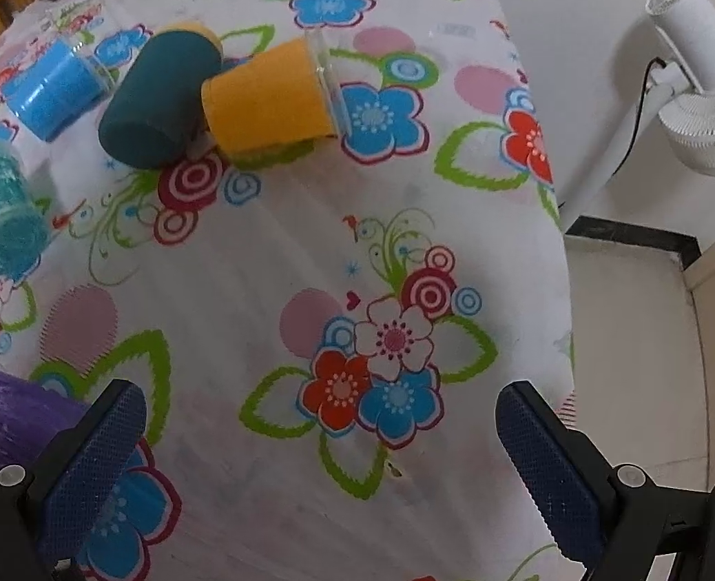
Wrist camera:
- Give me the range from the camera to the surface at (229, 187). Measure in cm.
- Approximately 25.2 centimetres.
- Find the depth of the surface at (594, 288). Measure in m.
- 1.047 metres from the camera.
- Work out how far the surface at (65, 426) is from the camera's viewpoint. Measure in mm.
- Roughly 142 millimetres.
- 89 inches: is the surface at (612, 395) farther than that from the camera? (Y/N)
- N.
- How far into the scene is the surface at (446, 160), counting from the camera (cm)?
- Maybe 26.4 centimetres.
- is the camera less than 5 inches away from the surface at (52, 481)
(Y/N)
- Y.
